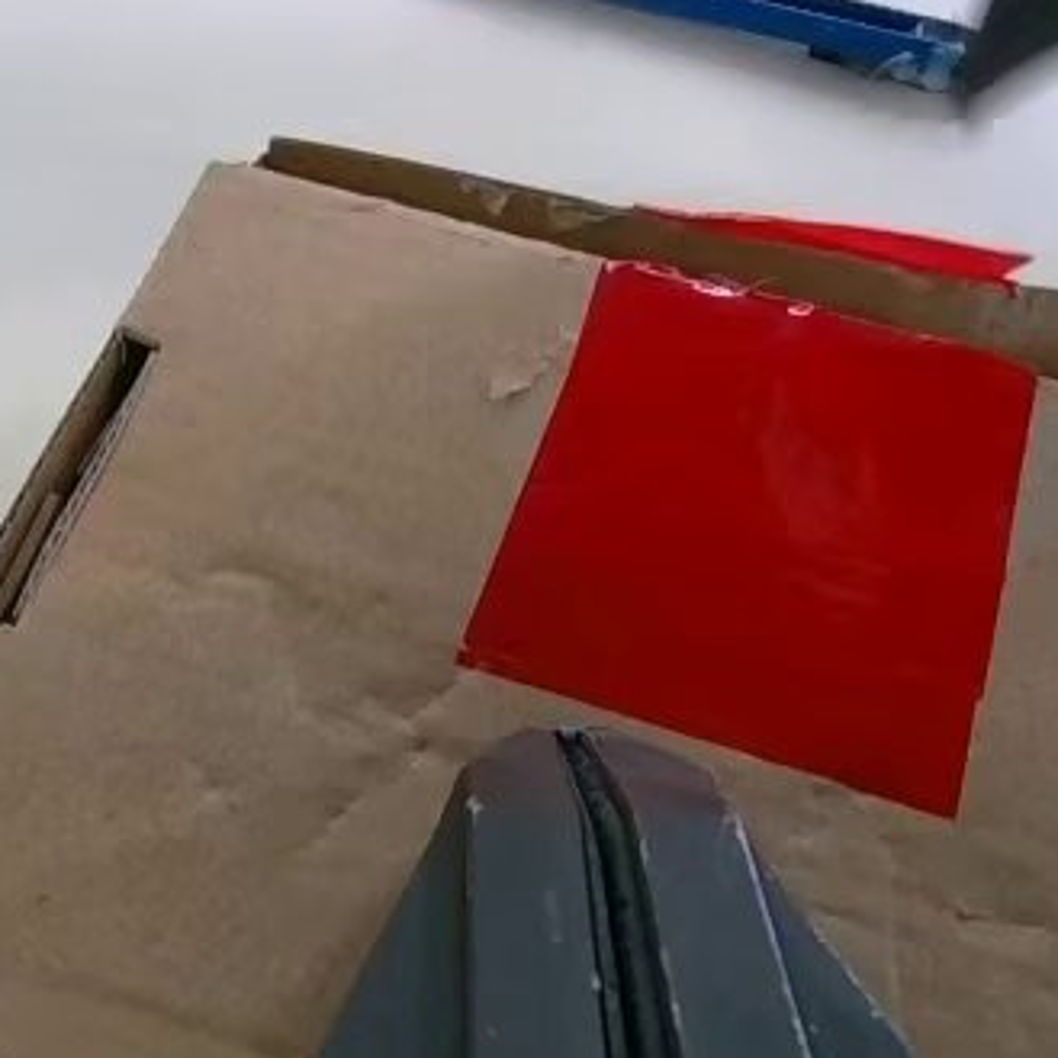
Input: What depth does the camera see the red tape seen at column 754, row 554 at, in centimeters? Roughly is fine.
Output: The red tape seen at column 754, row 554 sits about 11 centimeters away.
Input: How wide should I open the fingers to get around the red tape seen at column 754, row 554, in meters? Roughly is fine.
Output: Best guess: 0.04 meters.
